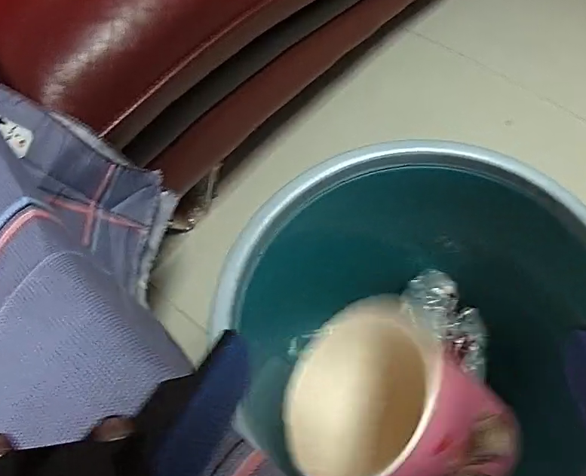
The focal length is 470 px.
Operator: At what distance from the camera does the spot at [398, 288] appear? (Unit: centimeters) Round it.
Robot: 37 centimeters, roughly.
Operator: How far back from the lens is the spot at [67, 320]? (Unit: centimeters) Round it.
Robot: Close to 17 centimeters.
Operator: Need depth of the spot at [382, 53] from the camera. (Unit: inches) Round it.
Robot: 38 inches, roughly.
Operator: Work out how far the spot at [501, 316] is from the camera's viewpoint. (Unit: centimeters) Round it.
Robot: The depth is 33 centimeters.
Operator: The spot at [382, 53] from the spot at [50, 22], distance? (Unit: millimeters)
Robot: 745 millimeters or so.
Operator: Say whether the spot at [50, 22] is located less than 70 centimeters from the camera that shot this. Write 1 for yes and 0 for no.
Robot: 1
